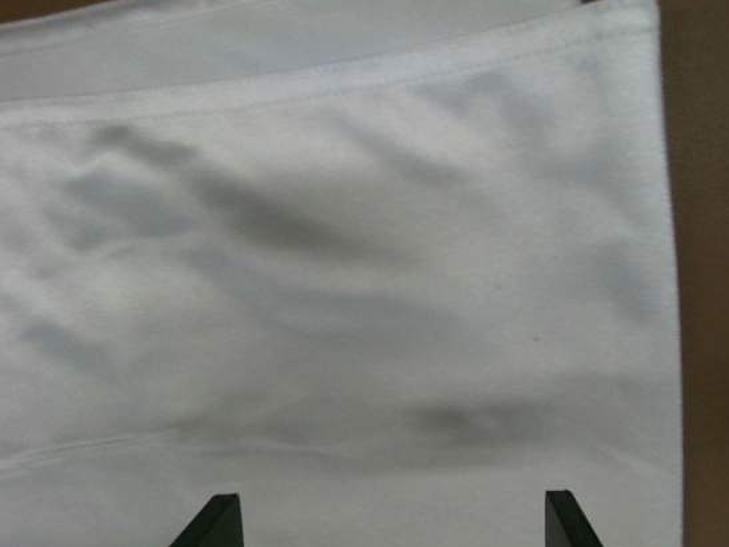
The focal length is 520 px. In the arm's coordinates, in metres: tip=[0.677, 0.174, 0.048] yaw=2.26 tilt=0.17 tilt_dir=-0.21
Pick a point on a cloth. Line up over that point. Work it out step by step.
Cloth: pixel (360, 295)
Spot straight below the gripper: (418, 429)
Gap right in the image ≈ -0.022 m
Gap up in the image ≈ 0.057 m
Image right, in the arm's axes = (cos(yaw), sin(yaw)) = (cos(2.26), sin(2.26)) = (-0.636, 0.772)
Image up, in the arm's axes = (-sin(yaw), cos(yaw)) = (-0.772, -0.636)
Move = gap right * image right + gap up * image up = -0.022 * (-0.636, 0.772) + 0.057 * (-0.772, -0.636) = (-0.030, -0.053) m
Target = tip + move = (0.677, 0.174) + (-0.030, -0.053) = (0.647, 0.121) m
Length of the move = sqrt((-0.030)^2 + (-0.053)^2) = 0.061 m
Lined up before moving (within 0.02 m)? 0.061 >= 0.02, so no
